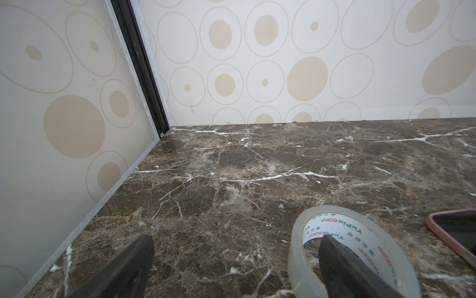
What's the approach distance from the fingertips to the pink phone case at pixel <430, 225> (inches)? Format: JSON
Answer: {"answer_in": 3.1}
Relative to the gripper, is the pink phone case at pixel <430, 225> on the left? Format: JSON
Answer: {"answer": false}
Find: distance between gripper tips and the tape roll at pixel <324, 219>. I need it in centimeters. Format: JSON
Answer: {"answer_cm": 13.6}
